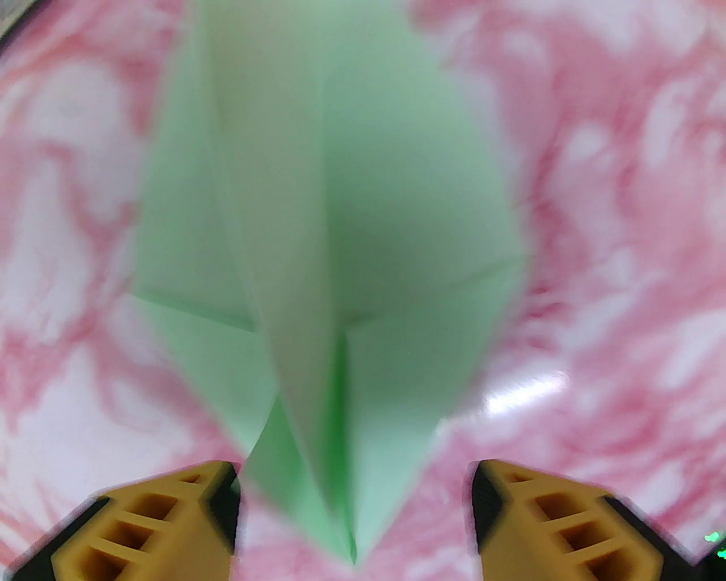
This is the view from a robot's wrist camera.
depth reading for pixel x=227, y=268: 10.4cm
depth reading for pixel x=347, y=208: 10.0cm
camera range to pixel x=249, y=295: 10.5cm
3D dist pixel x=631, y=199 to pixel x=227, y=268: 12.8cm
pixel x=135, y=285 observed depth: 10.6cm
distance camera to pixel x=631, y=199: 9.5cm
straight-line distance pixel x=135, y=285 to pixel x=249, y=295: 3.9cm
